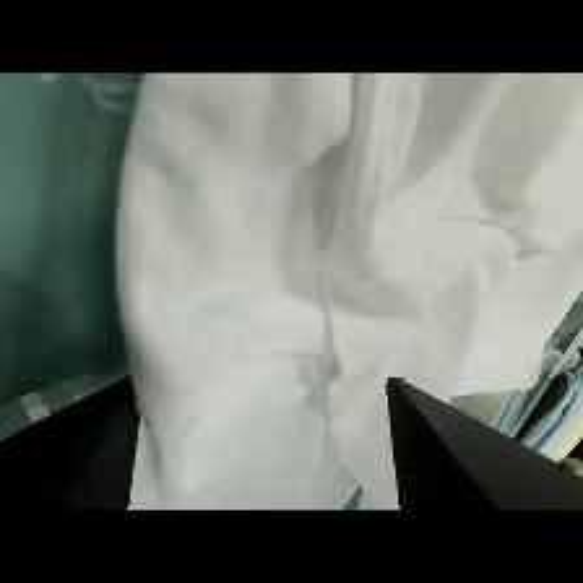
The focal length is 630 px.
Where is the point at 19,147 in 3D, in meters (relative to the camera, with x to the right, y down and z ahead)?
(-0.047, -0.029, 0.116)

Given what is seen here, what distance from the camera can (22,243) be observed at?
126 mm

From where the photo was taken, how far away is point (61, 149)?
0.400 feet

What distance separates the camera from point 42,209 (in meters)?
0.126

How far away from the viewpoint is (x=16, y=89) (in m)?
0.110

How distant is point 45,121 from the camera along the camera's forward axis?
117 millimetres

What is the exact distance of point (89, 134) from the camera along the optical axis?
0.408ft

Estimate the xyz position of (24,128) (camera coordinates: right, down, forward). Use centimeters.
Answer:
(-4.5, -3.2, 11.5)

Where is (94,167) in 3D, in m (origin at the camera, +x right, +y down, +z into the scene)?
(-0.036, -0.028, 0.129)

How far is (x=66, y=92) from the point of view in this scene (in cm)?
11.7

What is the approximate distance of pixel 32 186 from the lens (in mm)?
122

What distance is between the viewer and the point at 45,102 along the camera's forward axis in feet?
0.378
